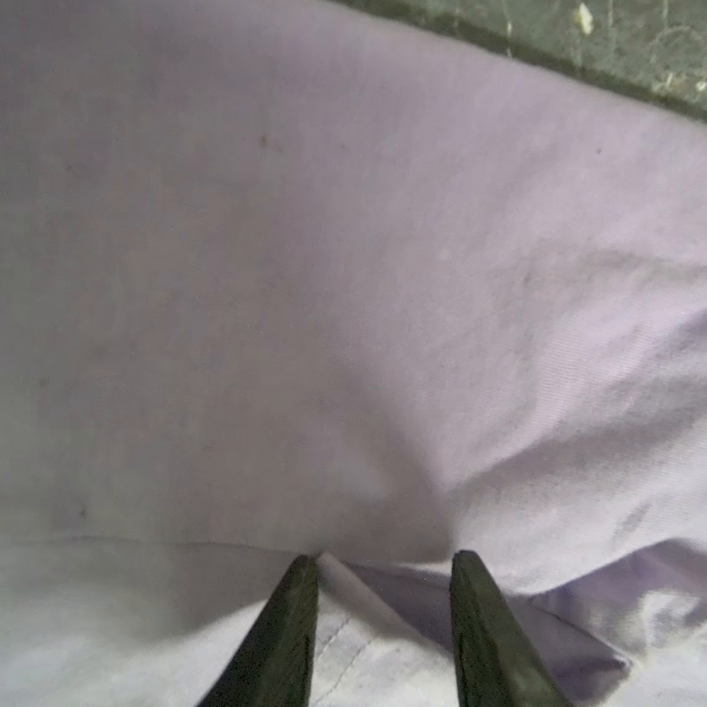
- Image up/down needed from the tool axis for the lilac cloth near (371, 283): Up.
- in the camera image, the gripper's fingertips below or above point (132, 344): Below.
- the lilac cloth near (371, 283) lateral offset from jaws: 0.2 centimeters to the left.
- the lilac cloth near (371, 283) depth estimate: 9.4 centimeters.
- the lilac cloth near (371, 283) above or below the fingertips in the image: Above.
